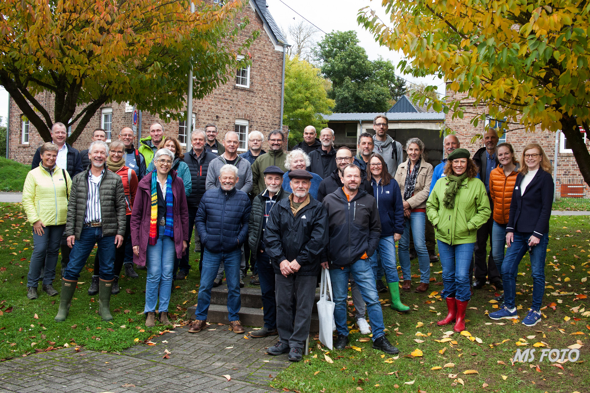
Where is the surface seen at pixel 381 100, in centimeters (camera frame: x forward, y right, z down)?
(4553, 872, -968)

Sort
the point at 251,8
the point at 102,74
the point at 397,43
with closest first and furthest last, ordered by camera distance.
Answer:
the point at 397,43, the point at 102,74, the point at 251,8

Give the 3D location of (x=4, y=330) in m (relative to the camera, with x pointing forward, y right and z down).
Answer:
(5.27, -3.38, 1.56)

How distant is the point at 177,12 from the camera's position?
30.9 feet

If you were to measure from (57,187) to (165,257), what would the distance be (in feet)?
6.06

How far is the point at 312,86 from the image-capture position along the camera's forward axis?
3453 centimetres

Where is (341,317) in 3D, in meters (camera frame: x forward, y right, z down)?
(5.10, 0.52, 1.36)

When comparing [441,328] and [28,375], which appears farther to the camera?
[441,328]

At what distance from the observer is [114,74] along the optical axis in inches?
324

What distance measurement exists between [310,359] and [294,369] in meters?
0.31

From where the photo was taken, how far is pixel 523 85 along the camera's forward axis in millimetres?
4762

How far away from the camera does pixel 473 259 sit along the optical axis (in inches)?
284

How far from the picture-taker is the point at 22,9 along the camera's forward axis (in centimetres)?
728

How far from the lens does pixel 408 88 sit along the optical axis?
48.3 metres

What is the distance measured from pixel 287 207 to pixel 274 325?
1588 millimetres

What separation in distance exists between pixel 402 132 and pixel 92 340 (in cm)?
1332

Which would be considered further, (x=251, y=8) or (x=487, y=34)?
(x=251, y=8)

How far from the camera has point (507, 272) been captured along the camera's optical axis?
220 inches

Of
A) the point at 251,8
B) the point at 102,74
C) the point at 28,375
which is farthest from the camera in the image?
the point at 251,8

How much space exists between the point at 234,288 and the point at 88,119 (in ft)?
19.3

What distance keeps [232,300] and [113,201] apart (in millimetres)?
2003

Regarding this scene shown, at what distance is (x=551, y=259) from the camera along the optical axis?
797 cm

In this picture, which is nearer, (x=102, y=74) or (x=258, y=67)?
(x=102, y=74)
